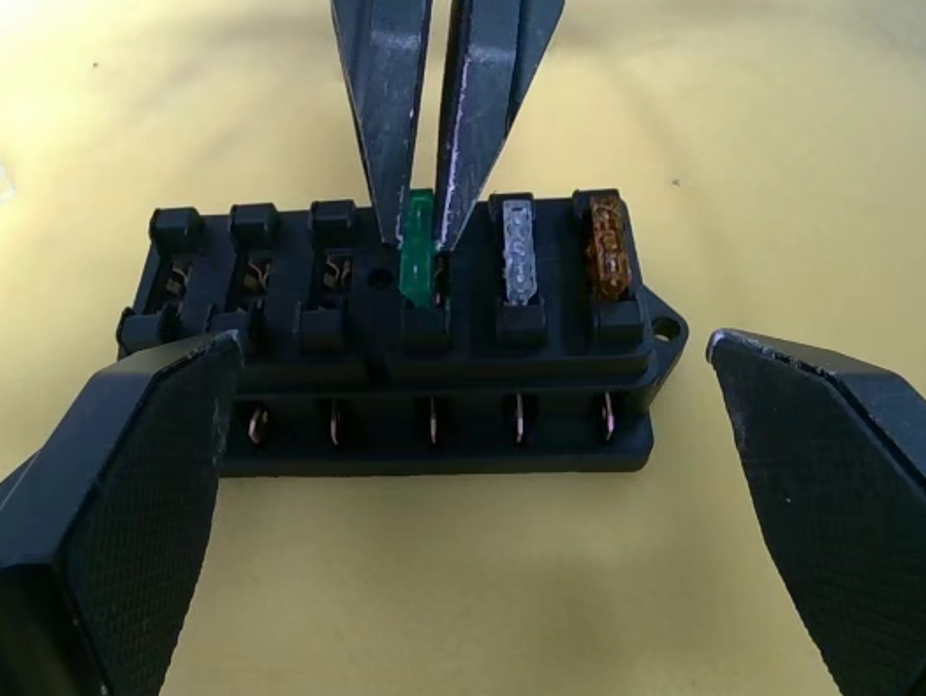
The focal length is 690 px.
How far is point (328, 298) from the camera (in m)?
0.12
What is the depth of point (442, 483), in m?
0.13
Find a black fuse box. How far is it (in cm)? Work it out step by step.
Position in the image: (365, 383)
Opposite edges: (118, 340), (685, 329)
Apparent span = √((685 − 118)² + (340 − 329)²) = 567 px
Actual span ≈ 9.9 cm
Depth = focal length × actual span ÷ apparent span = 690 × 9.9 ÷ 567 = 12.0 cm
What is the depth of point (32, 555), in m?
0.06
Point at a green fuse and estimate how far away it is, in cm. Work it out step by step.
Position in the image: (416, 272)
Opposite edges: (417, 191), (417, 307)
Apparent span = 307 − 191 = 116 px
Actual span ≈ 1.8 cm
Depth = focal length × actual span ÷ apparent span = 690 × 1.8 ÷ 116 = 10.7 cm
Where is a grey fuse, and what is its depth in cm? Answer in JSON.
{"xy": [518, 215], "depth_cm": 11.2}
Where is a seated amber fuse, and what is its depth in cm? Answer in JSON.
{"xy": [611, 273], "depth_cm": 10.8}
